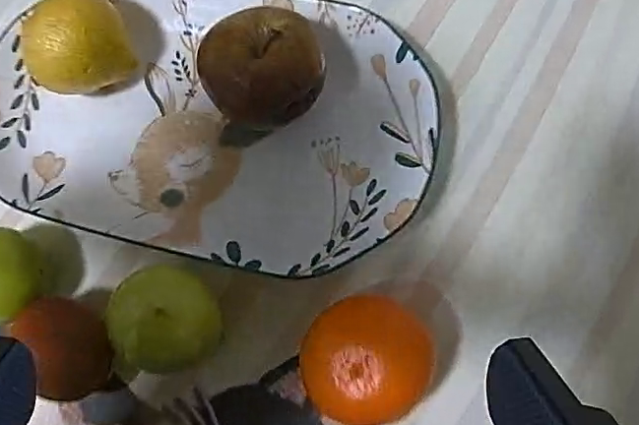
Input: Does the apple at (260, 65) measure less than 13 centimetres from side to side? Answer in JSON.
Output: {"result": true}
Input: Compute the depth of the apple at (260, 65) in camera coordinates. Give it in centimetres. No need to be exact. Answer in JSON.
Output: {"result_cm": 29}
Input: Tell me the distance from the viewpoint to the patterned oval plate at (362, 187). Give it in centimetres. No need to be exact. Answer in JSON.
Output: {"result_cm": 32}
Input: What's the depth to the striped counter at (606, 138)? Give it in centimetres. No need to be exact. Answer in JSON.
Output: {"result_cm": 31}
